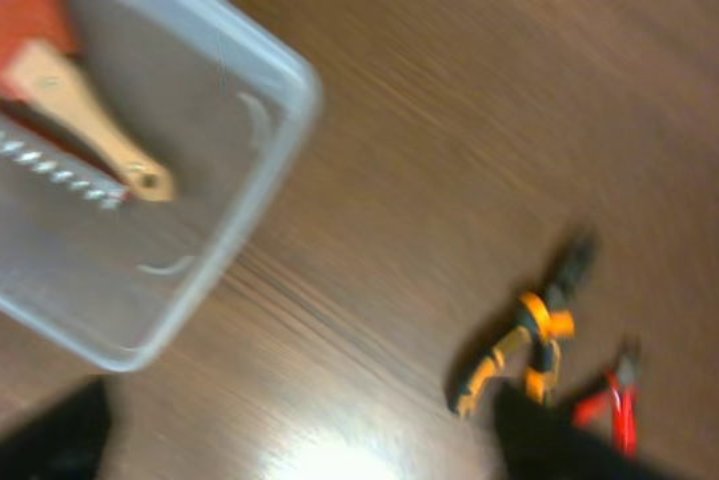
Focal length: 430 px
Distance between end-effector fingertips and the wooden handle at (x=48, y=82)? A rough figure will do. 29 centimetres
